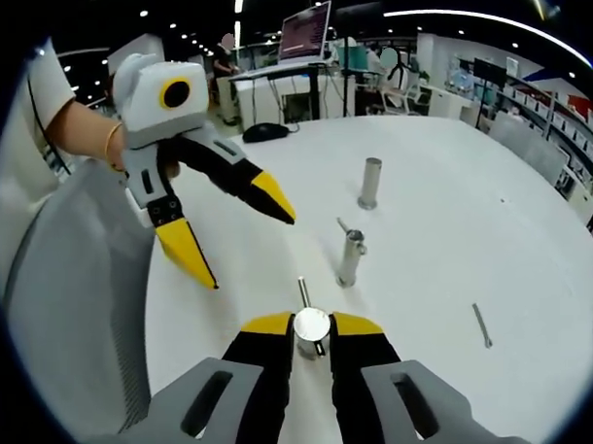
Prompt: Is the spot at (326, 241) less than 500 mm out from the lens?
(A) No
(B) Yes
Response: B

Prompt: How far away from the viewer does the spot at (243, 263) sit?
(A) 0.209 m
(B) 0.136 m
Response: A

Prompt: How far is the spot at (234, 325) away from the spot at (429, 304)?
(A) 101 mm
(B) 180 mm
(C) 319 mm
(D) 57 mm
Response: B

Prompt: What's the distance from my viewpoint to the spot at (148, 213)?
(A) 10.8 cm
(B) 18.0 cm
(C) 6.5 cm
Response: A

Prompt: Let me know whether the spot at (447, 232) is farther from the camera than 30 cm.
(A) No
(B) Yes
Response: A

